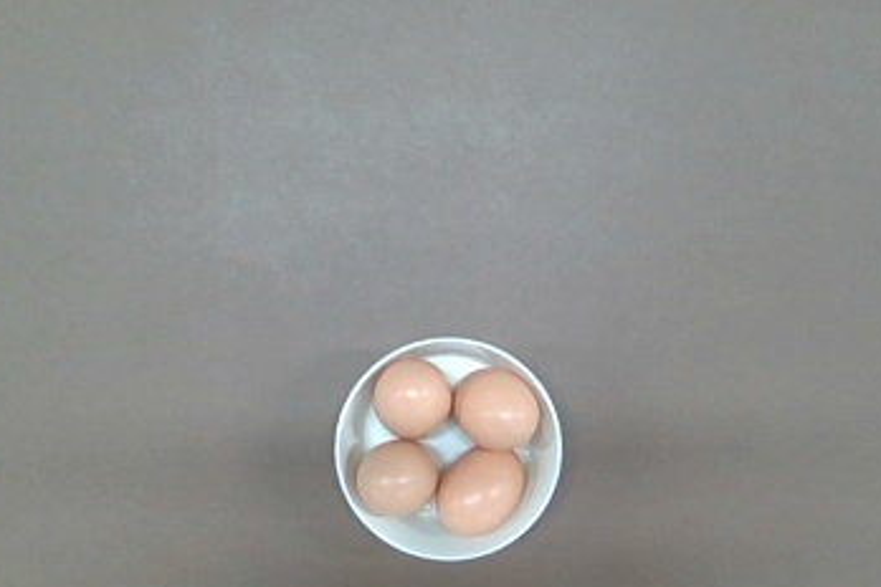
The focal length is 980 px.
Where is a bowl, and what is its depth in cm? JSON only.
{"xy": [418, 535], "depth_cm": 53.7}
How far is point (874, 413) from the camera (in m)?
0.56
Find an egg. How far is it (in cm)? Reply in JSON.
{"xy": [479, 492], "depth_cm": 52.2}
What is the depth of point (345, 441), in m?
0.53
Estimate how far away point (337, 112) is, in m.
0.54
